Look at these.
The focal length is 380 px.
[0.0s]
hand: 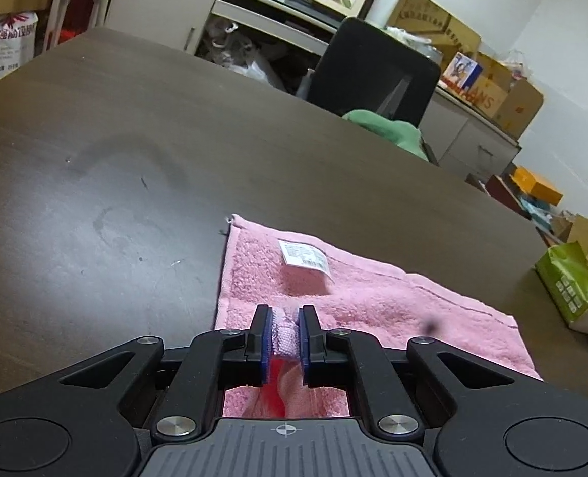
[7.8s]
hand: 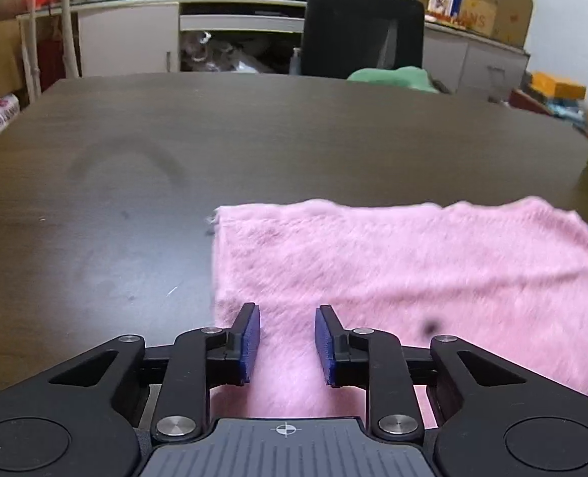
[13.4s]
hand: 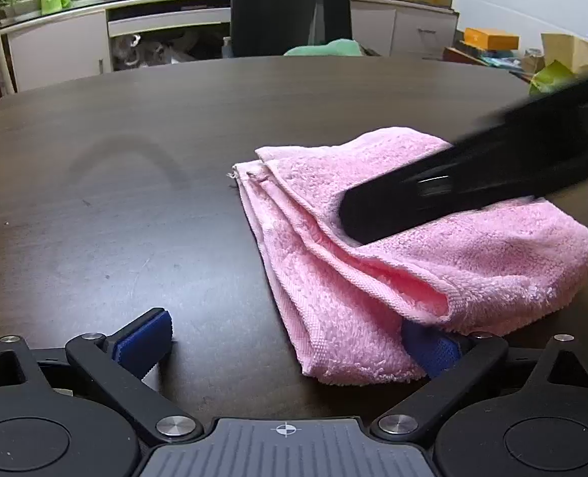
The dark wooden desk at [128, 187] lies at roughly 229 millimeters from the camera.
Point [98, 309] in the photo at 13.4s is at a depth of 154 millimeters.
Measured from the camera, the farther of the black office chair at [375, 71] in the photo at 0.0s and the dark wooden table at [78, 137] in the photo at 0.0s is the black office chair.
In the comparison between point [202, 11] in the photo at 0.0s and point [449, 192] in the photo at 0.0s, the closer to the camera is point [449, 192] in the photo at 0.0s.
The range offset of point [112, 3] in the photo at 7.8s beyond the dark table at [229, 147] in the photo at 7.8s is 742 millimeters.
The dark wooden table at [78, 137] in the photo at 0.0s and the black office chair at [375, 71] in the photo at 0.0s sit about 1205 millimeters from each other.
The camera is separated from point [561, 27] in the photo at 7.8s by 1196 millimeters.
